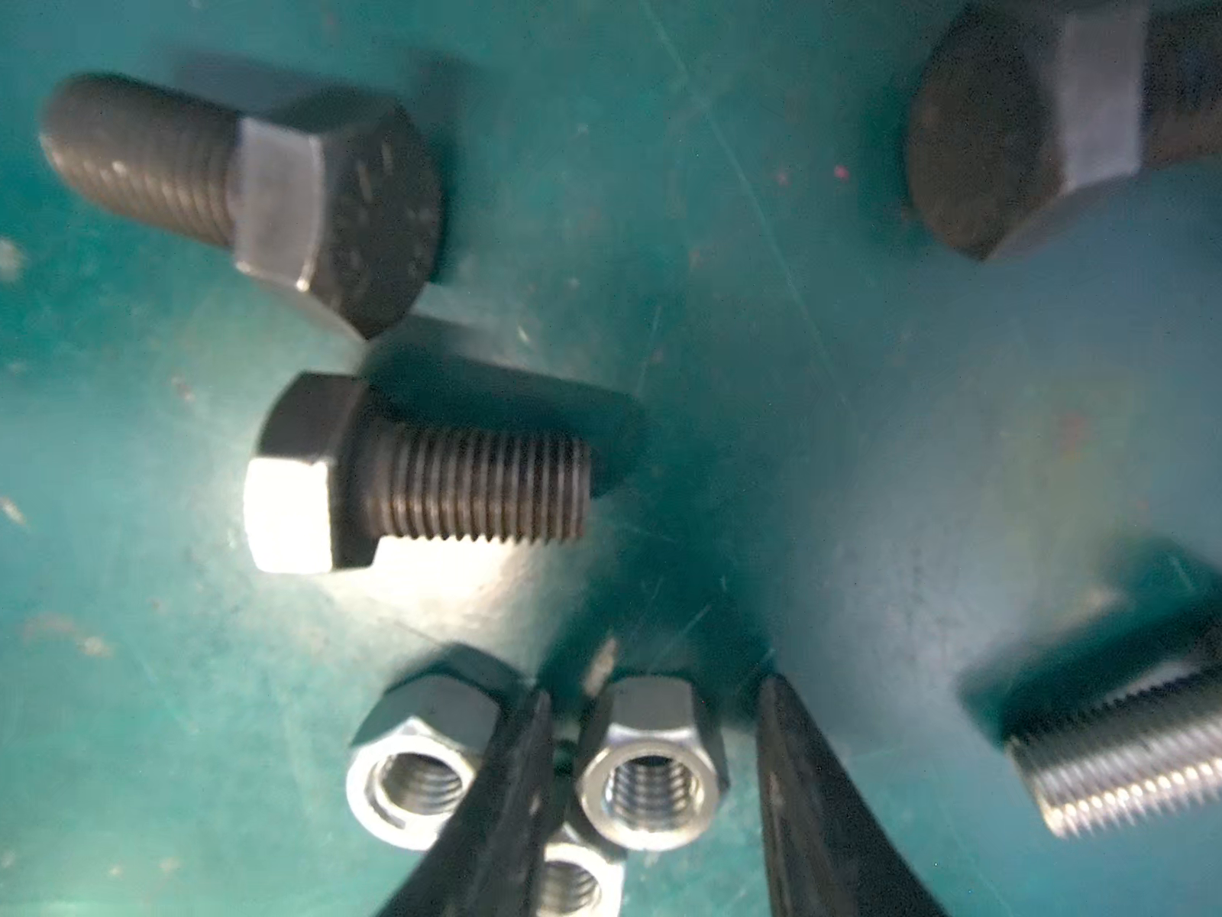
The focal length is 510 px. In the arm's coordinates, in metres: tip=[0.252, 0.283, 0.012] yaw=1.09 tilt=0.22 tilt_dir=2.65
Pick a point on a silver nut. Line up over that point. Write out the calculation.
Silver nut: at (651, 782)
Where the gripper would land: (661, 742)
Offset right in the image ≈ -0.002 m
Offset up in the image ≈ -0.003 m
Image right, in the arm's axes = (cos(yaw), sin(yaw)) = (cos(1.09), sin(1.09)) = (0.462, 0.887)
Image up, in the arm's axes = (-sin(yaw), cos(yaw)) = (-0.887, 0.462)
Move = offset right * image right + offset up * image up = -0.002 * (0.462, 0.887) + (-0.003) * (-0.887, 0.462) = (0.002, -0.003) m
New position = tip + move = (0.252, 0.283) + (0.002, -0.003) = (0.254, 0.280) m
Distance to move = sqrt(0.002^2 + (-0.003)^2) = 0.004 m
Lined up already (within 0.02 m)? 0.004 < 0.02, so yes
